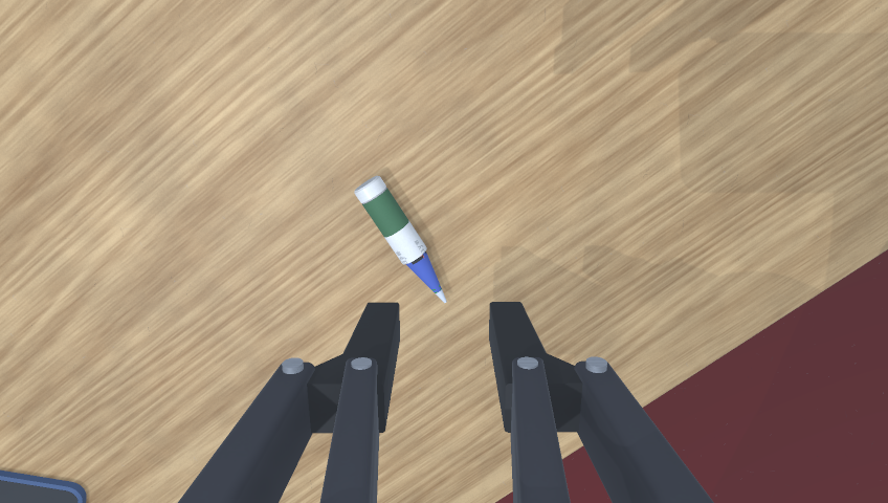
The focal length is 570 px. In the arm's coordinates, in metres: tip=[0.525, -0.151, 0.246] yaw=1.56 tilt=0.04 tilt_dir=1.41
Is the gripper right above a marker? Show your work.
Marker: at (398, 231)
Spot straight below the gripper: (431, 189)
Error right in the image ~ -0.019 m
Error up in the image ~ -0.020 m
Image right, in the arm's axes = (cos(yaw), sin(yaw)) = (cos(1.56), sin(1.56)) = (0.011, 1.000)
Image up, in the arm's axes = (-sin(yaw), cos(yaw)) = (-1.000, 0.011)
Move = error right * image right + error up * image up = -0.019 * (0.011, 1.000) + (-0.020) * (-1.000, 0.011) = (0.020, -0.019) m
Target = tip + move = (0.525, -0.151) + (0.020, -0.019) = (0.545, -0.170) m
Length of the move = sqrt(0.020**2 + (-0.019)**2) = 0.028 m
Lined up (within 0.02 m)? 0.028 >= 0.02, so no
